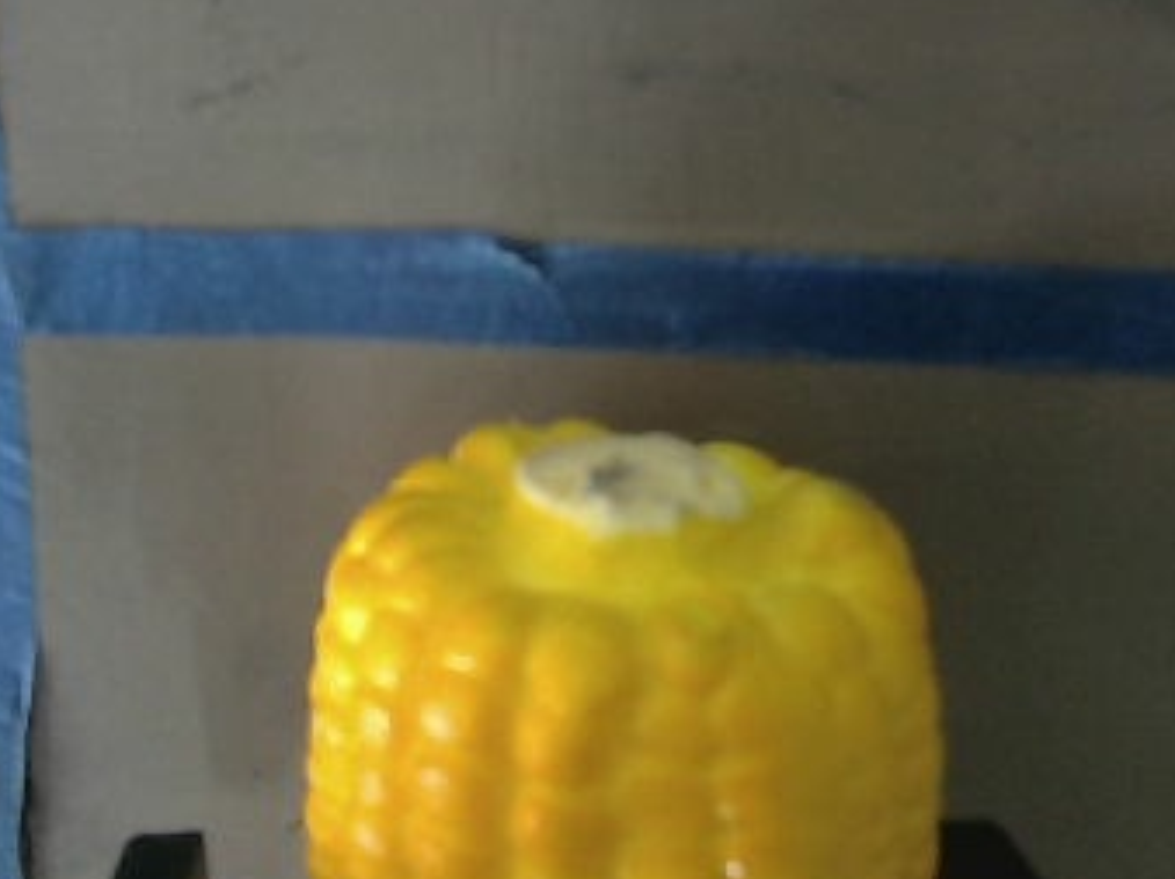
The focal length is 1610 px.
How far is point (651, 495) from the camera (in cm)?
12.2
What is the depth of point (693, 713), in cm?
11.1
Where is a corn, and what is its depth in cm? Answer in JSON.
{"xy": [624, 755], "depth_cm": 11.1}
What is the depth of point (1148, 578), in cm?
15.5
